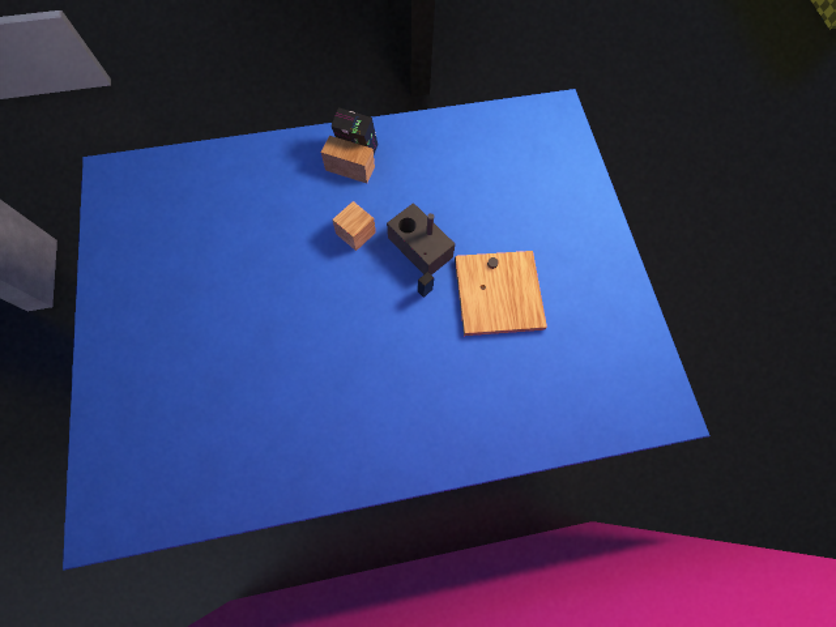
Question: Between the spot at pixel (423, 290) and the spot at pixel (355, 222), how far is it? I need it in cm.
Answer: 17.2 centimetres

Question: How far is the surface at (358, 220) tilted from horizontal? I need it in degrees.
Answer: 1°

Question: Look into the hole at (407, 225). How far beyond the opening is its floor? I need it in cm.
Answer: 4.5 centimetres

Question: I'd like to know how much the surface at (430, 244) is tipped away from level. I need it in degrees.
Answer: 0°

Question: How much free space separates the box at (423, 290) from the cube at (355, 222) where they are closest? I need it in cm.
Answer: 13.9 centimetres

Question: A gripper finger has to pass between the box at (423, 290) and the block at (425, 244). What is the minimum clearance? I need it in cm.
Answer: 1.1 centimetres

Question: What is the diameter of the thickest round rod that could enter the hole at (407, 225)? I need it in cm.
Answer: 3.2 centimetres

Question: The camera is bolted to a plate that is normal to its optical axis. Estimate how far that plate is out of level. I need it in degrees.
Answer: 20°

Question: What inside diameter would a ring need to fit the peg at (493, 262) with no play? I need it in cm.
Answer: 1.9 centimetres

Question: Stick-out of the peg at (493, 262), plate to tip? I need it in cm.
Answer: 0.9 centimetres

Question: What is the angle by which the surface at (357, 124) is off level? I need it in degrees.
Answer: 11°

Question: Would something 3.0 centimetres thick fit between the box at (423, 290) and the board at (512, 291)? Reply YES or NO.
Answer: YES

